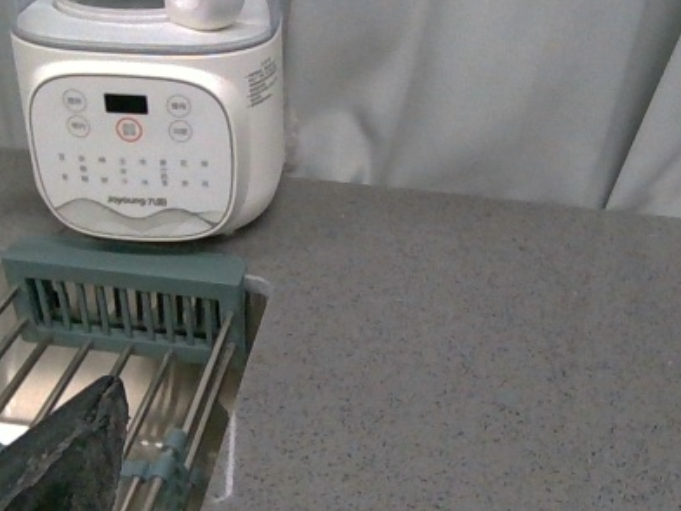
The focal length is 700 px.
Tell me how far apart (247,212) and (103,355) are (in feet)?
0.568

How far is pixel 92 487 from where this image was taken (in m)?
0.086

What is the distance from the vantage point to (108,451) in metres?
0.089

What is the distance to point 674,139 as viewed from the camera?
2.126ft

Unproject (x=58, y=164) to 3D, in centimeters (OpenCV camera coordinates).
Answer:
(-20.7, -6.7, 51.0)

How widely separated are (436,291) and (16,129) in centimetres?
46.2

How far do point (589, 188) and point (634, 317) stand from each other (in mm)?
185

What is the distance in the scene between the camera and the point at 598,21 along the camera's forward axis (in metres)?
0.588

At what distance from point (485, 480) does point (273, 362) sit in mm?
158

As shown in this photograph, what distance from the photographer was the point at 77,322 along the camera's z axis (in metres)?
0.586

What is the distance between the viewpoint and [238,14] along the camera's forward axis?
50.7 centimetres

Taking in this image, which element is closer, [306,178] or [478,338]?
[478,338]

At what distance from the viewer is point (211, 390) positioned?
50.8cm

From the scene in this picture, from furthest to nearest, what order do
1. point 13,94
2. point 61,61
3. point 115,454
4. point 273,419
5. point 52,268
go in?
point 13,94
point 52,268
point 61,61
point 273,419
point 115,454

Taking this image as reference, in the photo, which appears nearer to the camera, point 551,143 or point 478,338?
point 478,338

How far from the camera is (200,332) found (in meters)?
0.574

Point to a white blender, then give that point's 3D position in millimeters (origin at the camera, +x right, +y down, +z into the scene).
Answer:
(150,108), at (-133, -102, 487)

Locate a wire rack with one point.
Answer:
(51, 404)

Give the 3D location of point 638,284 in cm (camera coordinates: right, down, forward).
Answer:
(25.0, 2.4, 57.8)
